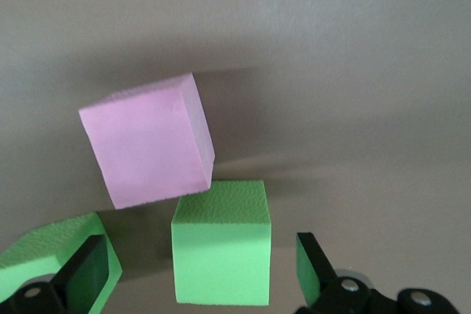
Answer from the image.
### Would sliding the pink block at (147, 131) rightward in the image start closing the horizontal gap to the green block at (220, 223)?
yes

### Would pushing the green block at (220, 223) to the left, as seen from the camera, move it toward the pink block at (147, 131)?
yes

